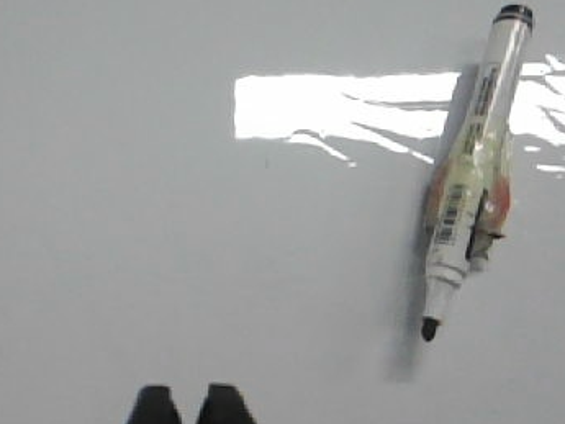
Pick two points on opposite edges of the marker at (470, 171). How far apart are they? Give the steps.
Physical size ≈ 2.6 cm
Edges: (442, 164), (509, 181)
Apparent size = √((509 - 442)² + (181 - 164)²) = 69 px
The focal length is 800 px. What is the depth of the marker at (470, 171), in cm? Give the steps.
Distance from the camera = focal length × physical size / apparent size = 800 × 2.6 / 69 = 30.1 cm
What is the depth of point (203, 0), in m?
0.346
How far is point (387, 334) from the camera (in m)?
0.299
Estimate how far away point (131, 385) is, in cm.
29.0
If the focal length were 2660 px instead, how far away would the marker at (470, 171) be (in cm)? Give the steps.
Distance from the camera = focal length × physical size / apparent size = 2660 × 2.6 / 69 = 100.2 cm
